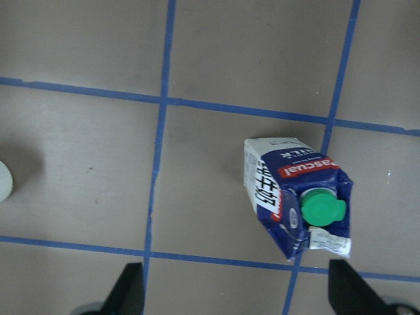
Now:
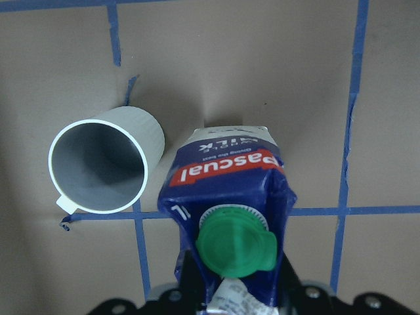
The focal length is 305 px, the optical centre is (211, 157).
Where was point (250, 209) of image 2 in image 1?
moved
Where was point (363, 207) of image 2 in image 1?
[163, 253]
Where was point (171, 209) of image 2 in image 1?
moved
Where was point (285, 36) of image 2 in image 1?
[107, 124]
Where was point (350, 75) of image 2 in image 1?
[153, 158]
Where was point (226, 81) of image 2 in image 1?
[63, 147]
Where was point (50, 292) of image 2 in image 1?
out of view
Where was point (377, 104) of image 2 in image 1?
[172, 180]
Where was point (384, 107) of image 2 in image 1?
[177, 183]
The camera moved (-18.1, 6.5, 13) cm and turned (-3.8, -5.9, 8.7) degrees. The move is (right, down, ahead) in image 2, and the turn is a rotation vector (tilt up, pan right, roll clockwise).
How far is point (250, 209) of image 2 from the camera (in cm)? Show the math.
In image 1: it moved, so can't triangulate
Estimated depth ≈ 13.4 cm
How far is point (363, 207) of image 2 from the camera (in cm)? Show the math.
In image 1: (163, 253)
Lens distortion: small
Without the rotation = (163, 253) rotated by (3.8, 5.9, -8.7) degrees = (208, 234)
Parallax in x = 208 − 363 = -155 px
Pixels from centre = 208 − 211 = -3 px
Depth = (focal length × move right − pixels from centre × move ahead) ÷ parallax = (305 × (-18.1) − (-3) × 13) ÷ (-155) = (-5520.5 − (-39)) ÷ (-155) = -5481.5 ÷ (-155) = 35.4 cm
